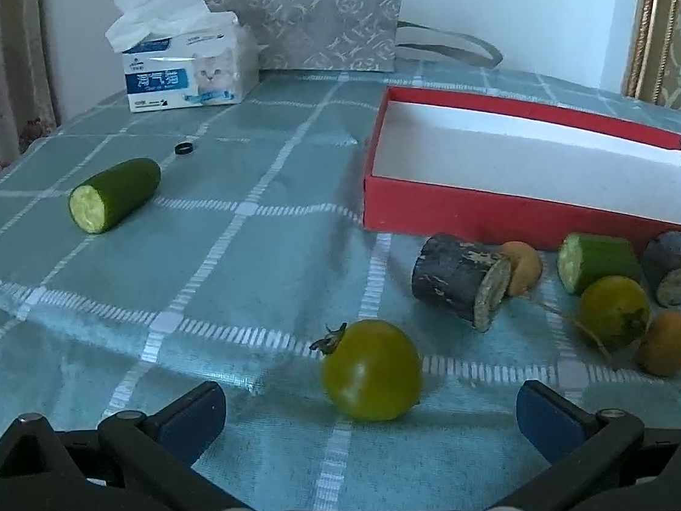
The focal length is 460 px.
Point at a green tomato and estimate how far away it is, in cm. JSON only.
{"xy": [371, 364], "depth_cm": 15.0}
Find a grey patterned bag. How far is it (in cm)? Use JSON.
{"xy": [311, 21], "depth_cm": 50.1}
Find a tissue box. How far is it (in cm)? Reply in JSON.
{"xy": [199, 67], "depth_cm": 40.6}
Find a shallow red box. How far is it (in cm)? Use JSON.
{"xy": [469, 166], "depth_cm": 33.4}
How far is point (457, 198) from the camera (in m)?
0.239
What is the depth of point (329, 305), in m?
0.211
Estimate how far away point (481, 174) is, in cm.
32.5
